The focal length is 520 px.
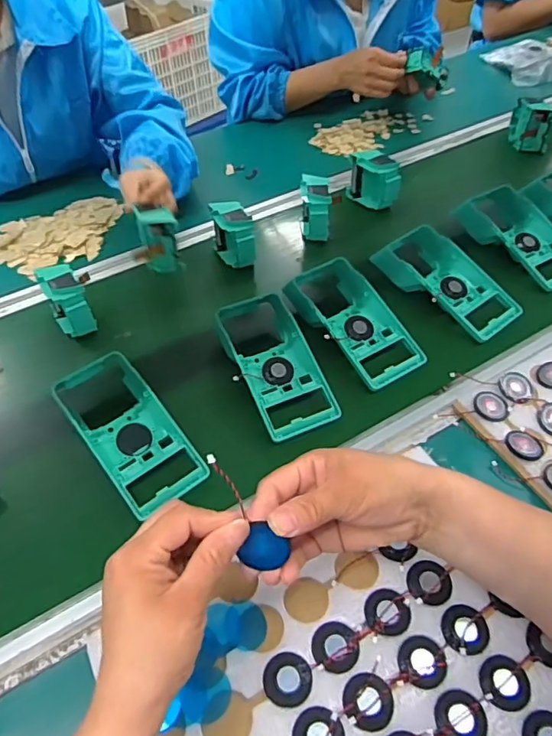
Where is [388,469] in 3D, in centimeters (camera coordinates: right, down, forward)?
(7.2, 6.5, 33.2)

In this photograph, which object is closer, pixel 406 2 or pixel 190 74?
pixel 406 2

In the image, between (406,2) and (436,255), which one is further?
(406,2)

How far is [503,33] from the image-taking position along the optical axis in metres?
1.542

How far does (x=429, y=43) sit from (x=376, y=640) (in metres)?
1.229

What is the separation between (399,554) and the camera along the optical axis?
42.4cm

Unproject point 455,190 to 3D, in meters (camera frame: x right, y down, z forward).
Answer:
(0.381, -0.378, 1.106)

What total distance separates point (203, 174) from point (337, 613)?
1031 millimetres

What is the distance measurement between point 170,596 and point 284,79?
3.384ft

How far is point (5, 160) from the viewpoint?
0.842m

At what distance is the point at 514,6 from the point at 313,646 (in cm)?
175.9

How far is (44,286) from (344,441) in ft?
1.296

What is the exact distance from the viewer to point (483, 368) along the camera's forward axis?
59.0cm

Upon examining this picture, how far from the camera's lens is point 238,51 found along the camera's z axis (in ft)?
3.331

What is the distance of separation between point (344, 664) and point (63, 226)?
715 millimetres

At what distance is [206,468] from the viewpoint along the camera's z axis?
51.3 cm

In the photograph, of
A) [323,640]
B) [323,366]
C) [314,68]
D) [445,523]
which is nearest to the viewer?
[445,523]

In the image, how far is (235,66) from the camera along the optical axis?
1024mm

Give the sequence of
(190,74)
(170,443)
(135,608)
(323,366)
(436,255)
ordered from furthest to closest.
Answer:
(190,74) > (436,255) > (323,366) > (170,443) > (135,608)

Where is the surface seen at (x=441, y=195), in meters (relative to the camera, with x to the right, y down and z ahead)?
(0.359, -0.374, 1.130)

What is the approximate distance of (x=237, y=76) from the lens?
102.8 cm

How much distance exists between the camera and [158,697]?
0.259 meters

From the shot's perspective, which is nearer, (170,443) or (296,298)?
(170,443)
